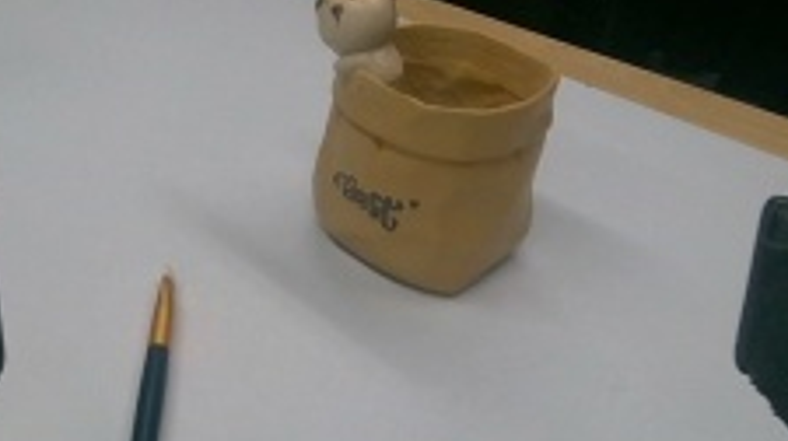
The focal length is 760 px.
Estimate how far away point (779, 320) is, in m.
0.080
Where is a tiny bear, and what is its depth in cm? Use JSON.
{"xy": [355, 8], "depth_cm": 25.7}
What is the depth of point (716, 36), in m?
1.965
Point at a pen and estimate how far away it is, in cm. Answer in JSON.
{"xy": [155, 365], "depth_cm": 23.8}
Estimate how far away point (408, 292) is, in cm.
28.2
